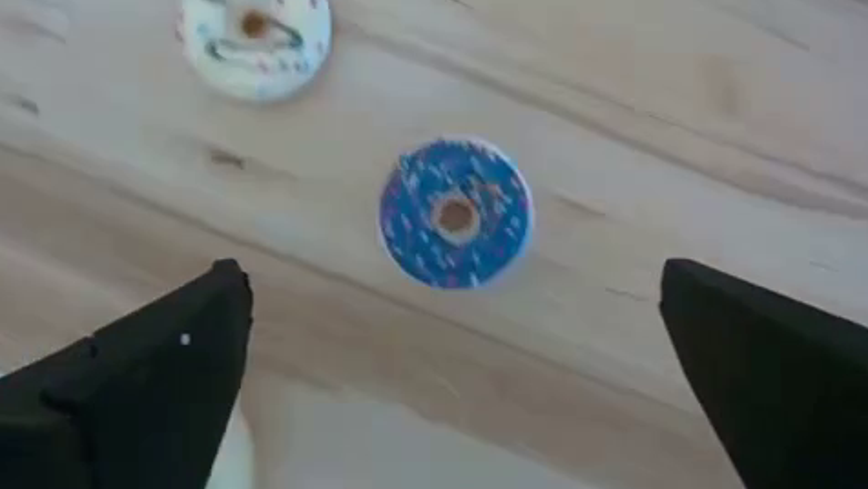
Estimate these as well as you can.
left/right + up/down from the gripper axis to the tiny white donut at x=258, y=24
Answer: left by 5.6 cm, up by 3.6 cm
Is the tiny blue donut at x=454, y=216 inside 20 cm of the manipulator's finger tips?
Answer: yep
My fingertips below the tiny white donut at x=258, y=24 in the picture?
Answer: yep
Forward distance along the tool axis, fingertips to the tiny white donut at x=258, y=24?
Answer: 9.5 cm
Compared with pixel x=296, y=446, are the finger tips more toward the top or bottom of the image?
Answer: top
